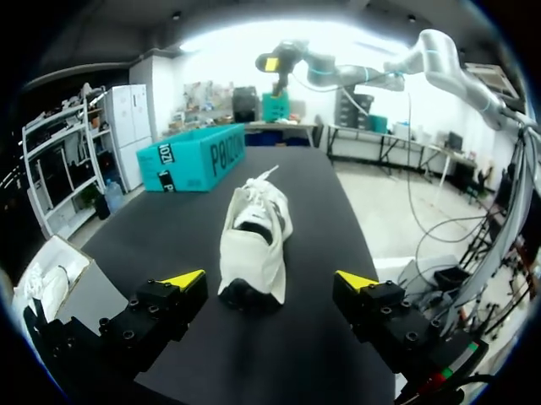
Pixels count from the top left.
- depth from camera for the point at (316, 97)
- 255.3cm
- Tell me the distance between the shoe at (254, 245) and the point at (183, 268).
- 18.2cm
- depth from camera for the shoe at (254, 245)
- 16.4cm
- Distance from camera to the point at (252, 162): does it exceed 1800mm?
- No
